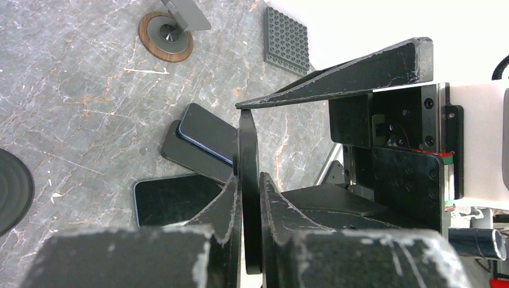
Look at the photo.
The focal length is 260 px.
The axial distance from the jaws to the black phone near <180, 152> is 0.170 metres.
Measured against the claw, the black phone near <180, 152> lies left.
